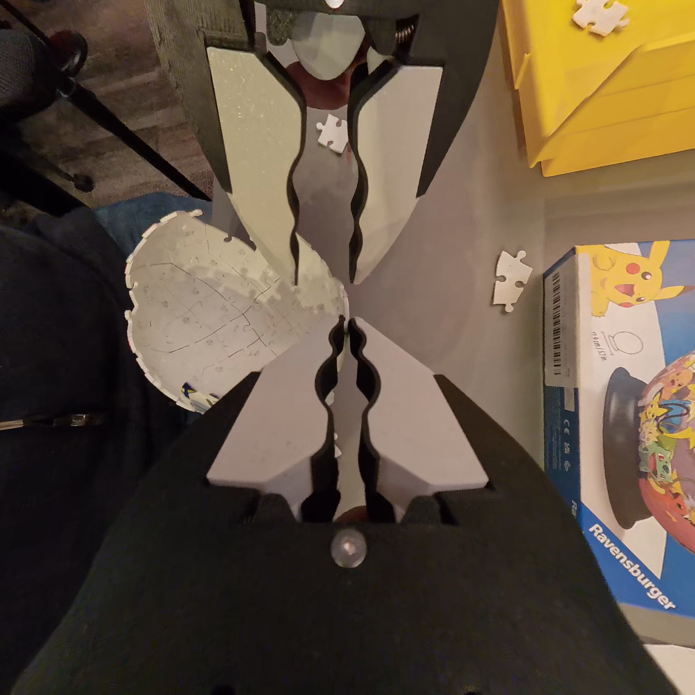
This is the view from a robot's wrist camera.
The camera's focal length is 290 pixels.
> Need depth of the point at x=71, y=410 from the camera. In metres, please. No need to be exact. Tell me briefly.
From the viewpoint of this photo, the point at x=71, y=410 is 0.22 metres away.
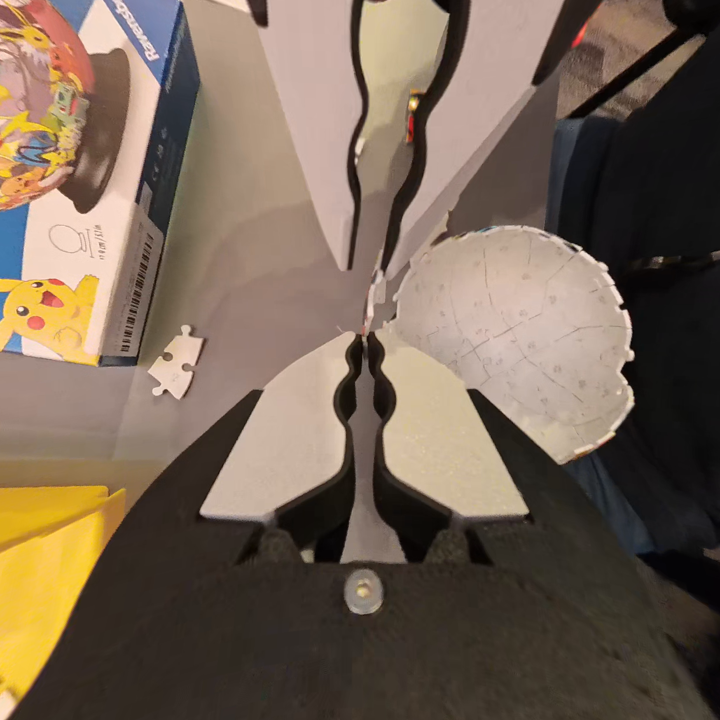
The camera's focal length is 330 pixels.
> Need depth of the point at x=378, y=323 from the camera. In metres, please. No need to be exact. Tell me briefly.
From the viewpoint of this photo, the point at x=378, y=323 is 0.25 metres away.
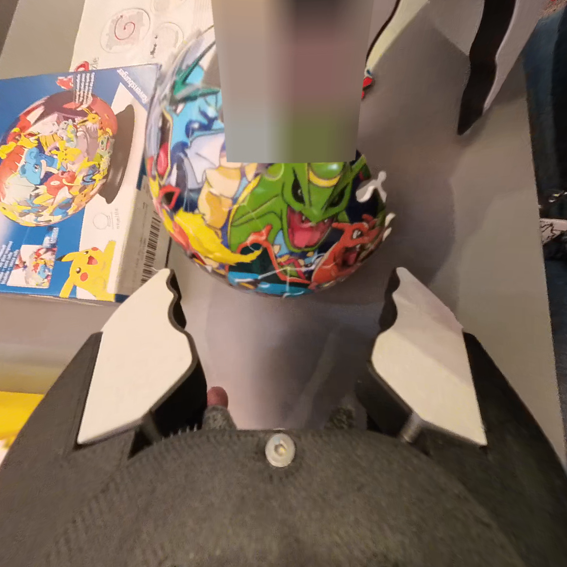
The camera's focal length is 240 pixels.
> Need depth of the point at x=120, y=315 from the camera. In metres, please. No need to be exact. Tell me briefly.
From the viewpoint of this photo, the point at x=120, y=315 is 0.09 metres away.
